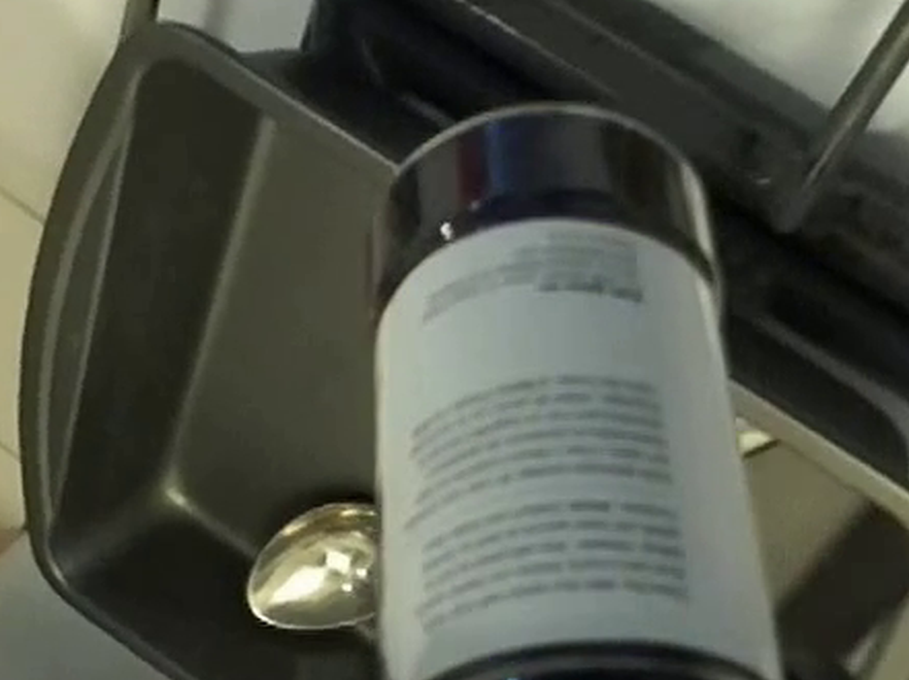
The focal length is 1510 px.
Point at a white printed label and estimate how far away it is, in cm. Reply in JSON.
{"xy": [569, 538], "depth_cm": 14.5}
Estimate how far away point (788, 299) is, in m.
0.369
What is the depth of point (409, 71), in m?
0.380
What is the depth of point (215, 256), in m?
0.428
